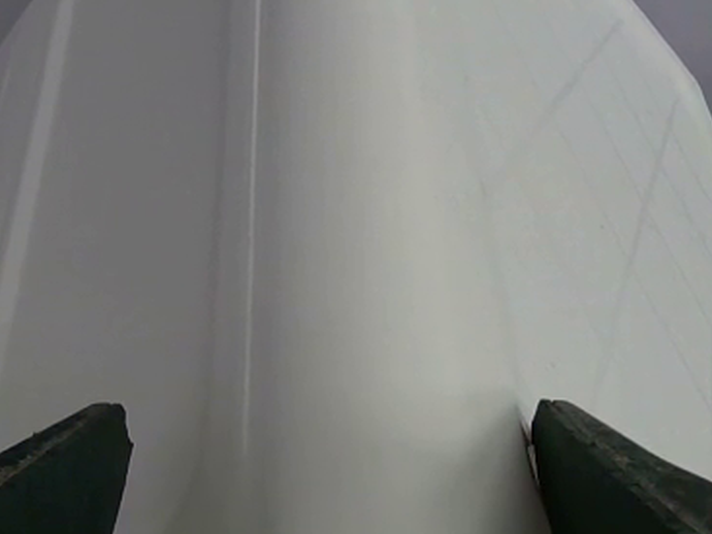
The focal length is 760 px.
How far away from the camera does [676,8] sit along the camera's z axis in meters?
0.448

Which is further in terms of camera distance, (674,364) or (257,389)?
(674,364)

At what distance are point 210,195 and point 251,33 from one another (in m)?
0.041

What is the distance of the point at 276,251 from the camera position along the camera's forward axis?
144mm

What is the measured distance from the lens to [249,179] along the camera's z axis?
0.158m

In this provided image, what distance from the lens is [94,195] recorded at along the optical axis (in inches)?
8.34

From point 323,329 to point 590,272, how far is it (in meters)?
0.103

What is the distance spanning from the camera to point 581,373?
179mm

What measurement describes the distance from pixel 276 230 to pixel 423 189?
0.109 ft

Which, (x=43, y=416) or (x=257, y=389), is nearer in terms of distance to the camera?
(x=257, y=389)

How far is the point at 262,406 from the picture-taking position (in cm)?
13.0

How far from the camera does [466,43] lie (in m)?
0.211

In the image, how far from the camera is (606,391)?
0.185m

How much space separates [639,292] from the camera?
0.228 meters

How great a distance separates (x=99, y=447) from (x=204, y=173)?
67mm

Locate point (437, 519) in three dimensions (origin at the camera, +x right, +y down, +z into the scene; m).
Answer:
(0.013, 0.041, 0.119)

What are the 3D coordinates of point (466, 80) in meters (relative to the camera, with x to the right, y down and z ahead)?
(0.029, -0.048, 0.201)

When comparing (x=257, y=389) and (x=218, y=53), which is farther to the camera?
(x=218, y=53)

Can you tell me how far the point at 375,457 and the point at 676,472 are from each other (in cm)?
4.6

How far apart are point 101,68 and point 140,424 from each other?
13.4 centimetres

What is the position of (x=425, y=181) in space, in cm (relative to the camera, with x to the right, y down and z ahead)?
(1.5, -1.8, 16.1)
